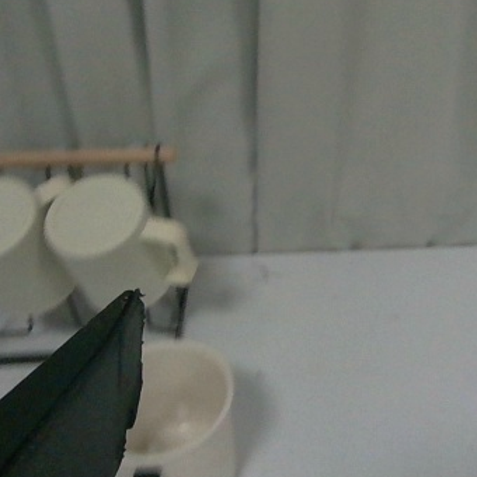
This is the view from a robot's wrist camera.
**If I wanted my jaws lined up with the cup at (190, 413), how far would I slide sideways?
(A) right 9.9 cm
(B) left 9.9 cm**
B

**How far away along the pointing direction is the cup at (190, 413) from the gripper fingertips?
(A) 134.0 cm
(B) 72.3 cm
(C) 21.0 cm
(D) 39.0 cm**
C

**Find the gripper-frame vertical offset from the pointing axis to the cup at (190, 413).
(A) up 32.2 cm
(B) down 32.2 cm**
B

